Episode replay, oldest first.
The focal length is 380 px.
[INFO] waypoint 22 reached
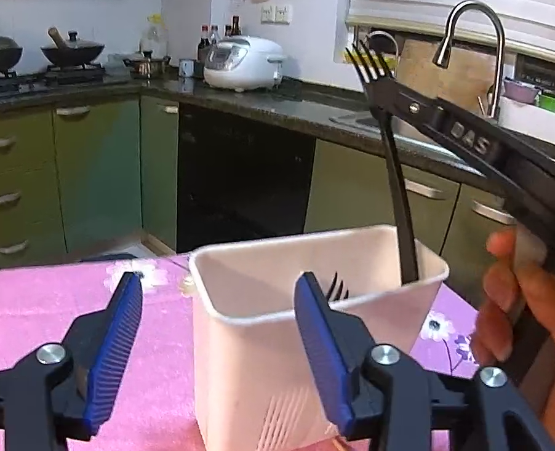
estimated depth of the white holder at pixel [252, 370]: 17.5cm
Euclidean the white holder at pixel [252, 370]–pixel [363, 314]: 6.1cm
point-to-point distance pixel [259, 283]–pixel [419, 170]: 71.5cm
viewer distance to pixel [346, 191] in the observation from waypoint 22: 98.4cm
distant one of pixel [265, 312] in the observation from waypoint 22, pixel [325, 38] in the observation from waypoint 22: pixel [325, 38] in the observation from waypoint 22
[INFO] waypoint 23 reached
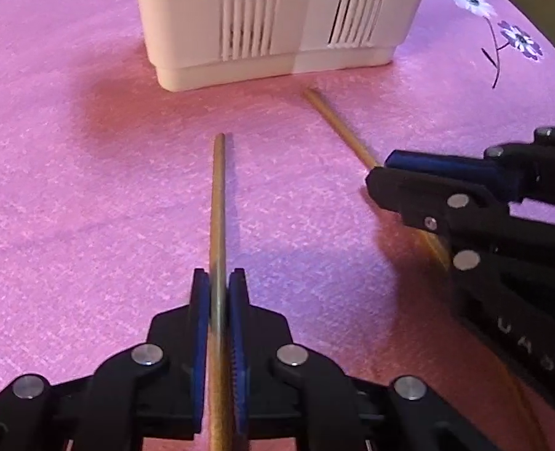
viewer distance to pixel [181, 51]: 14.5cm
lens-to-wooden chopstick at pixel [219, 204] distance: 14.2cm
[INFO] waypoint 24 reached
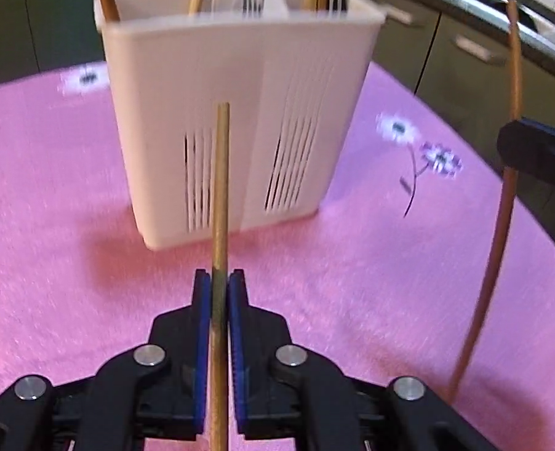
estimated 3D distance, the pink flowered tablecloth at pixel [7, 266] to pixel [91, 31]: 154.0cm
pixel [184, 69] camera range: 14.9cm
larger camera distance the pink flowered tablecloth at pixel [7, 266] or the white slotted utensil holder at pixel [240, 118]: the pink flowered tablecloth
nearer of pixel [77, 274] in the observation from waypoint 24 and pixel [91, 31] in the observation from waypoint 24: pixel [77, 274] in the observation from waypoint 24
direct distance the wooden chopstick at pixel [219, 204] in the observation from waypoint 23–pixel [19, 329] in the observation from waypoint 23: 9.0cm
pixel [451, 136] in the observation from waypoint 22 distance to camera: 14.8cm
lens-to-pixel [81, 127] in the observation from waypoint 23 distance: 15.2cm
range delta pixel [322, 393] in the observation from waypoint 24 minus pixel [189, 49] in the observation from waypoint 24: -7.0cm
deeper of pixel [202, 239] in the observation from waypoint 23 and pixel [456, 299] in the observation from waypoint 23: pixel [202, 239] in the observation from waypoint 23
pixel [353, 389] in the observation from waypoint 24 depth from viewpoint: 7.4cm
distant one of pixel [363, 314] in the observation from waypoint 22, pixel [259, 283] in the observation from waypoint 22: pixel [259, 283] in the observation from waypoint 22
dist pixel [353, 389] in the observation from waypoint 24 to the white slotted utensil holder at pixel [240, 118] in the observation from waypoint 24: 14.6cm
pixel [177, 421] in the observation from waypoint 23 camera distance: 6.8cm
